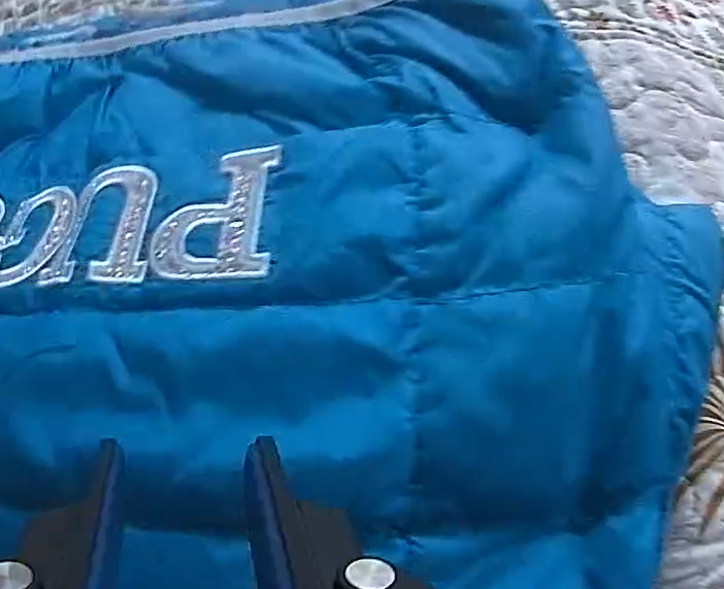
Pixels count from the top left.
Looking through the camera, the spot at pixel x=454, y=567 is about 16 centimetres away.
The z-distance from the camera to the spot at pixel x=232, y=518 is 17 centimetres.
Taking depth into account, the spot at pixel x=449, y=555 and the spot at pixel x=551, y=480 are 3 centimetres apart.
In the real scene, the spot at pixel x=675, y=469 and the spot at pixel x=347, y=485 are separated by 10 centimetres, point to point.
